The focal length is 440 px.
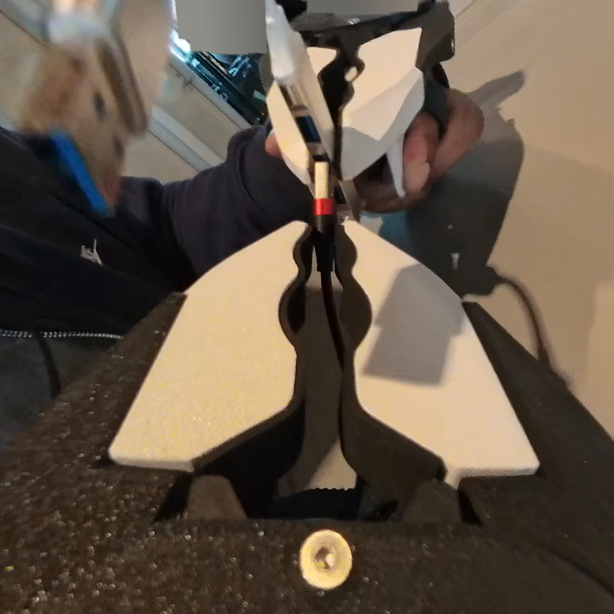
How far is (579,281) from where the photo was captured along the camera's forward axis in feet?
0.559

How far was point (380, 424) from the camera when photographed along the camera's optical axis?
0.072 meters

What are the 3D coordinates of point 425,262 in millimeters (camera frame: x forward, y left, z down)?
(247, -69, -27)

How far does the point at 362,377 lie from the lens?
7.9 centimetres

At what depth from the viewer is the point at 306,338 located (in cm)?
29.7

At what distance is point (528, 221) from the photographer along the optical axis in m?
0.206

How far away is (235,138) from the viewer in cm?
33.7

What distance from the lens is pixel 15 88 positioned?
2439 millimetres

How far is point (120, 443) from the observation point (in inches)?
2.73

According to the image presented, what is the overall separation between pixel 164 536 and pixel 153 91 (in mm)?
53

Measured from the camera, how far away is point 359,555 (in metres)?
0.054

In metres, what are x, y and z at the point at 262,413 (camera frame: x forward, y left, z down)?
(0.073, 0.007, 0.017)

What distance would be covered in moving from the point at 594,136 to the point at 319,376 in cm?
19.3

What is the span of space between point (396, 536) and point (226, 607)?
2.0 cm

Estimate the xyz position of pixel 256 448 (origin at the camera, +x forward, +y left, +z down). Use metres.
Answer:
(0.072, 0.008, 0.021)
